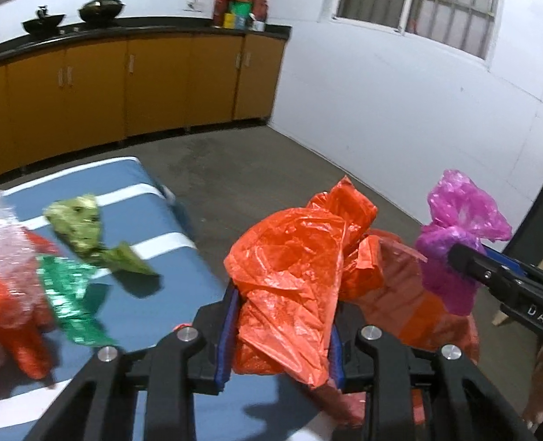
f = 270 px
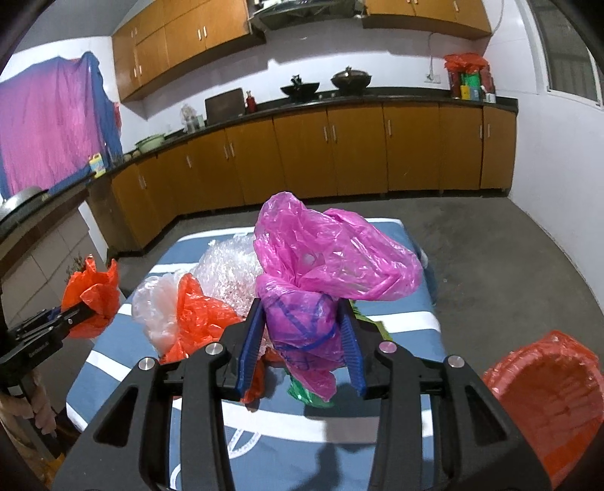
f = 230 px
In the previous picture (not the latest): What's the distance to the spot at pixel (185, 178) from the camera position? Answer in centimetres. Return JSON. {"answer_cm": 136.3}
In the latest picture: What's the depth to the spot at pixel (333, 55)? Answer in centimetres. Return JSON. {"answer_cm": 151.1}
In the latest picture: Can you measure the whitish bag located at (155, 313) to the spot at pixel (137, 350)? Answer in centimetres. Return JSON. {"answer_cm": 14.2}
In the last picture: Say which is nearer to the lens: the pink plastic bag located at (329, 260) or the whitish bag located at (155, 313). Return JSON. {"answer": "pink plastic bag"}
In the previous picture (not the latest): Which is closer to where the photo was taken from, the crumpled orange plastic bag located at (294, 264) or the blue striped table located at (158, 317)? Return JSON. {"answer": "crumpled orange plastic bag"}
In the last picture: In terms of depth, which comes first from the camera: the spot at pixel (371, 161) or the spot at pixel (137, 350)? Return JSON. {"answer": "spot at pixel (137, 350)"}
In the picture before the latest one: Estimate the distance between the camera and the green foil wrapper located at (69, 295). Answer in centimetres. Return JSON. {"answer_cm": 18.9}
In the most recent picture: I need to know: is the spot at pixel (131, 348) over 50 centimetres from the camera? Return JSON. {"answer": false}
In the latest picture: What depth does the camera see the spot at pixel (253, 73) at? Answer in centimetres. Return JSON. {"answer_cm": 168.9}
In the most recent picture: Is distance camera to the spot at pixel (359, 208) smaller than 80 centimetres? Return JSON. {"answer": false}
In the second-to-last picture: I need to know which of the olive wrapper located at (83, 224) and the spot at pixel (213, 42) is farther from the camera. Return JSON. {"answer": "spot at pixel (213, 42)"}
